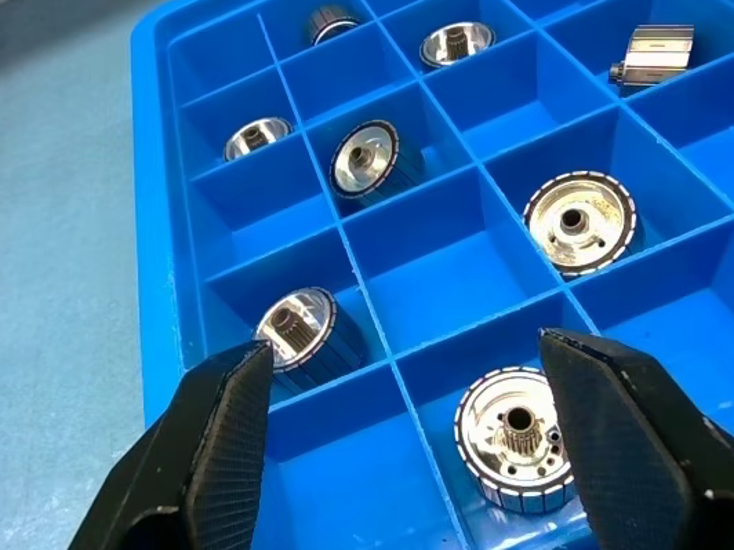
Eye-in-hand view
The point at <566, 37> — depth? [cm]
22.6 cm, roughly.

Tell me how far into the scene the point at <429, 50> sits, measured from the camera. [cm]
24.9 cm, roughly.

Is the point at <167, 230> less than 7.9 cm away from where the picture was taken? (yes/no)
no

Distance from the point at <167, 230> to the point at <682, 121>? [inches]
About 7.4 in, straight-line.

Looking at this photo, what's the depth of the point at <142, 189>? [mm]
208 mm, roughly.

